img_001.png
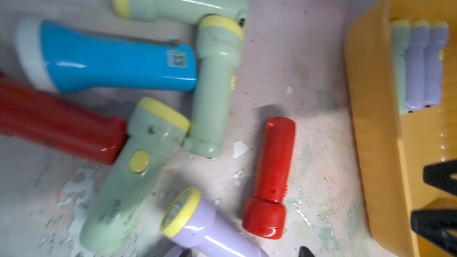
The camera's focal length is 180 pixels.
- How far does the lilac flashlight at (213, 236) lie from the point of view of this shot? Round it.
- Its depth is about 17 centimetres.
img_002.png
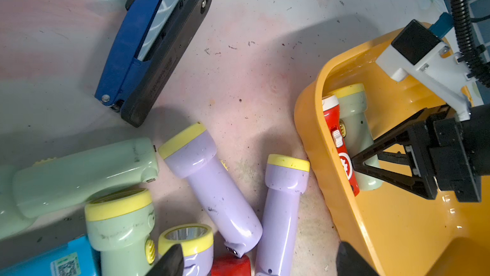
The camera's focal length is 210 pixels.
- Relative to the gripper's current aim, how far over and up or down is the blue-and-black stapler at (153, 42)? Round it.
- Move 10 centimetres to the left and 6 centimetres up to align with the blue-and-black stapler at (153, 42).
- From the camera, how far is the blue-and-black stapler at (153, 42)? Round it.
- Roughly 20 centimetres.
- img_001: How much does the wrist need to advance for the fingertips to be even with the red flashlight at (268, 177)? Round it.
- Around 10 centimetres forward.
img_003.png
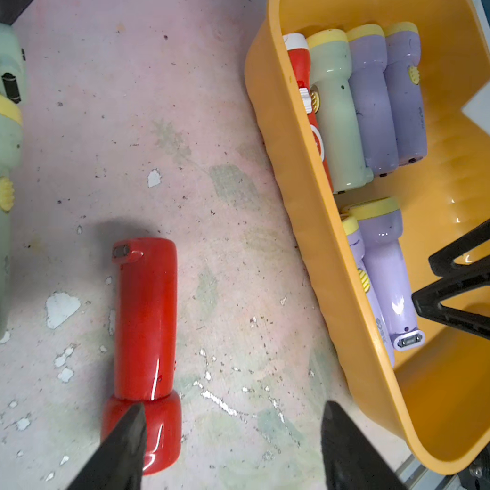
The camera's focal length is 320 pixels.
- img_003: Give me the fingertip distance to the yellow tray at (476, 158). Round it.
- Close to 37 centimetres.
